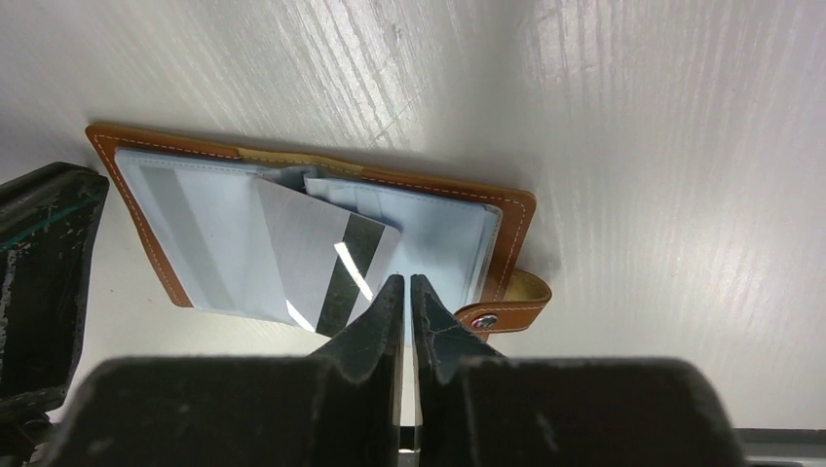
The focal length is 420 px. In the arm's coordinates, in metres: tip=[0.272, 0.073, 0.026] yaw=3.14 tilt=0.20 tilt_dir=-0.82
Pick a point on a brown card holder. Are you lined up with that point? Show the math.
Brown card holder: pixel (514, 291)
Spot straight below the gripper: (414, 239)
Offset right in the image ≈ 0.042 m
Offset up in the image ≈ -0.025 m
Image right, in the arm's axes = (cos(yaw), sin(yaw)) = (cos(3.14), sin(3.14)) = (-1.000, 0.002)
Image up, in the arm's axes = (-sin(yaw), cos(yaw)) = (-0.002, -1.000)
Move = offset right * image right + offset up * image up = 0.042 * (-1.000, 0.002) + (-0.025) * (-0.002, -1.000) = (-0.042, 0.025) m
Target = tip + move = (0.272, 0.073) + (-0.042, 0.025) = (0.230, 0.098) m
Length of the move = sqrt((-0.042)^2 + 0.025^2) = 0.049 m
Lined up (within 0.02 m)? 0.049 >= 0.02, so no
